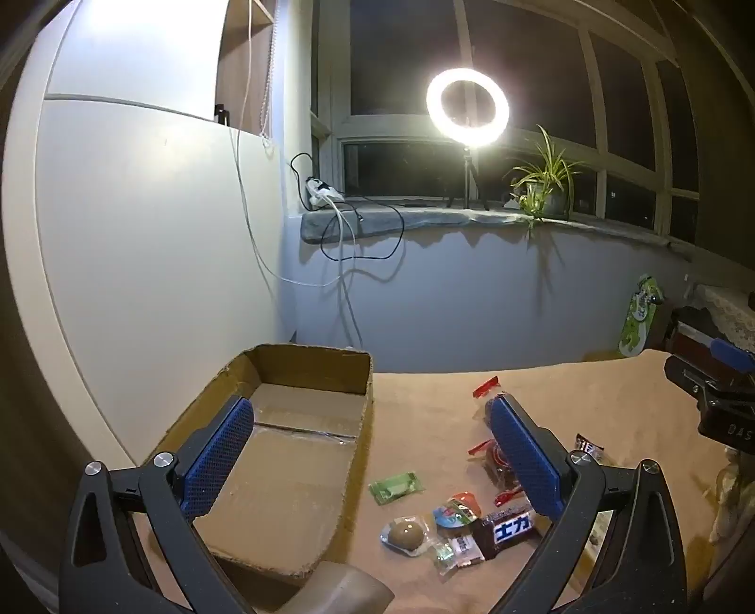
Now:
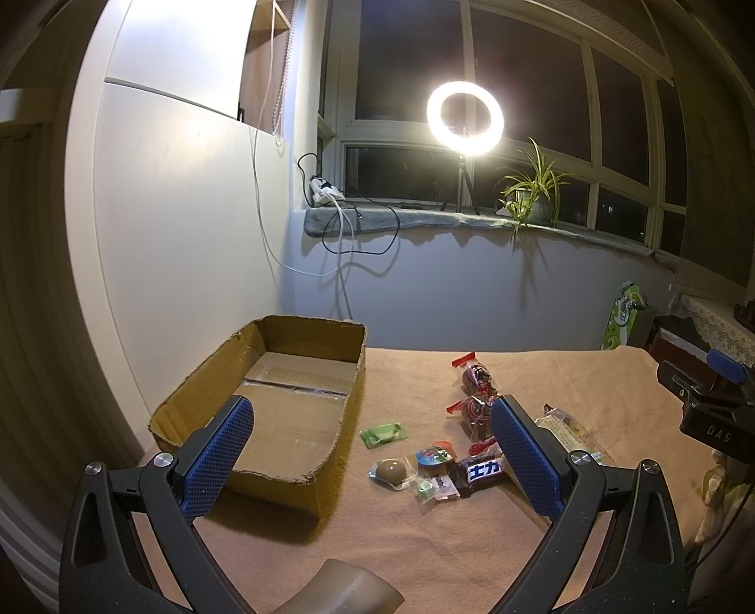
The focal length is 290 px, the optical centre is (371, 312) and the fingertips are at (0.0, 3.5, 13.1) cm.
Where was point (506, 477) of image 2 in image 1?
[535, 532]
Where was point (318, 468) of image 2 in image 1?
[321, 553]
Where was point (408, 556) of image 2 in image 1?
out of view
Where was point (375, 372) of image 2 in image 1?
[385, 407]
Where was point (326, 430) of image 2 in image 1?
[330, 487]
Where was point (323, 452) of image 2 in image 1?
[328, 522]
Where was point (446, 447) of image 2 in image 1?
[468, 501]
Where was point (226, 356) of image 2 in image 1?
[213, 399]
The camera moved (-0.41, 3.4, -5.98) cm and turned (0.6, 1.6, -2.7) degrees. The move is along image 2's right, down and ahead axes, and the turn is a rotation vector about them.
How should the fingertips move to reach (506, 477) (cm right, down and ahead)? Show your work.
Same point in image 1: (535, 532)
Lens distortion: too large to triangulate
Depth by eye ≈ 22.5 cm
Right of the camera ≈ 13.0 cm
Down from the camera ≈ 15.9 cm
Offset = (right, down, depth) − fingertips = (13.0, 15.9, 22.5) − (0.0, 3.5, 13.1) = (13.0, 12.4, 9.4) cm
Between the fingers? no
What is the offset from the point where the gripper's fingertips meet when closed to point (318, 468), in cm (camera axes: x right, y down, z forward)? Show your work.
Same point in image 1: (321, 553)
Lens distortion: too large to triangulate
Depth by eye ≈ 17.4 cm
Right of the camera ≈ -3.6 cm
Down from the camera ≈ 10.5 cm
Offset = (right, down, depth) − fingertips = (-3.6, 10.5, 17.4) − (0.0, 3.5, 13.1) = (-3.6, 7.0, 4.3) cm
Between the fingers? no
